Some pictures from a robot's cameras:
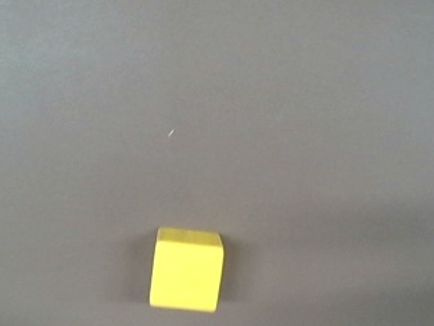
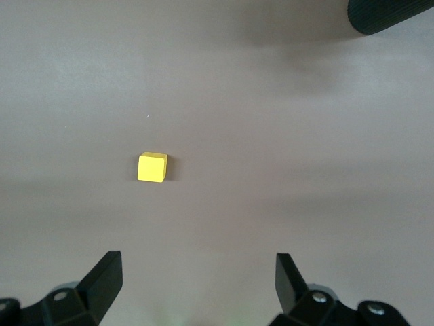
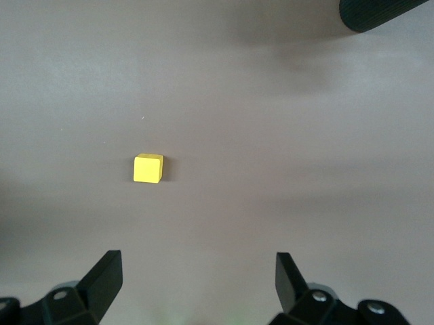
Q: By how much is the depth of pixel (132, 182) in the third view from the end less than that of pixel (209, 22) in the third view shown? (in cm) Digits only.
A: 8.6
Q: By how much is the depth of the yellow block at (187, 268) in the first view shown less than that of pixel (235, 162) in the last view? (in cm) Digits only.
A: 18.7
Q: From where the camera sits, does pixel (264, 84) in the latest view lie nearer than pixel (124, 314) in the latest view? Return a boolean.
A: true
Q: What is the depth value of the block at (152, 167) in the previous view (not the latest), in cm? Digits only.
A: 51.8
